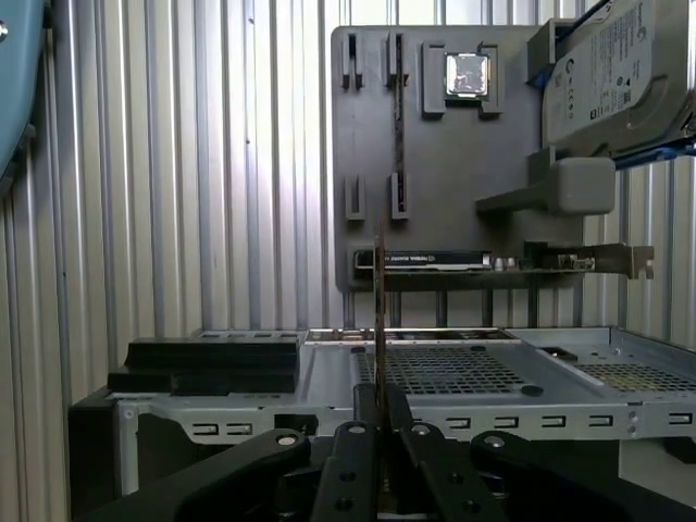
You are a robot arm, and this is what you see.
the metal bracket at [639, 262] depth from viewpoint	9.4 inches.
